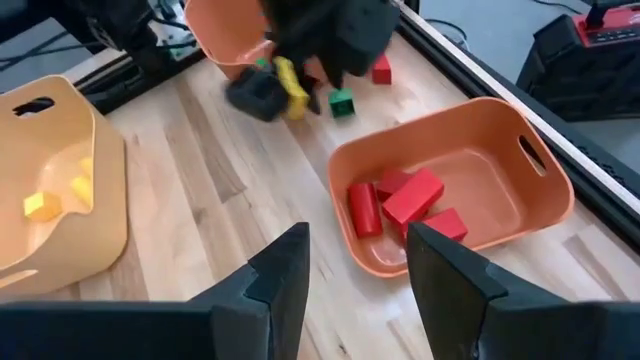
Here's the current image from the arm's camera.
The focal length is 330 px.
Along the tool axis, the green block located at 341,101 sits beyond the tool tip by 35.5 cm.
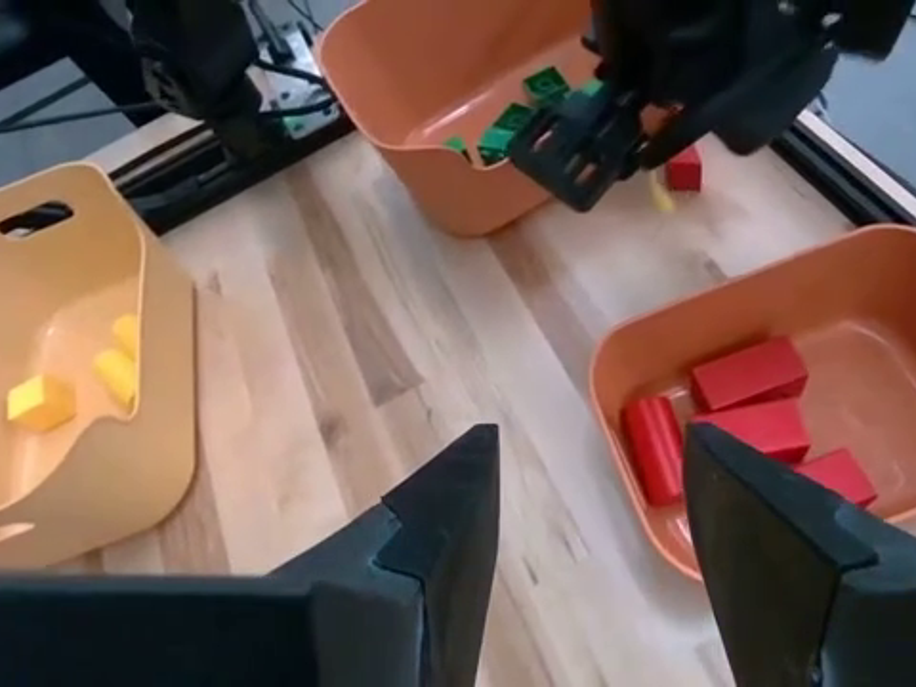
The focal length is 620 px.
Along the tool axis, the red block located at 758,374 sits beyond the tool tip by 23.8 cm.
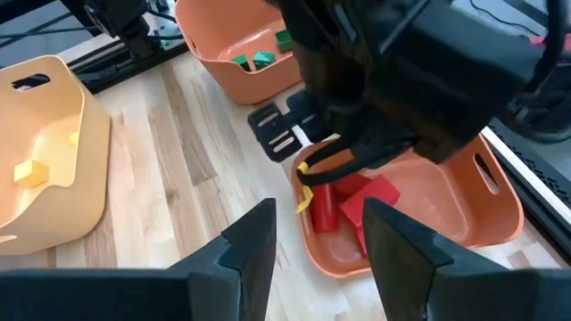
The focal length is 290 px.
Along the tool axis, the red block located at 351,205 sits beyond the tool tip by 20.5 cm.
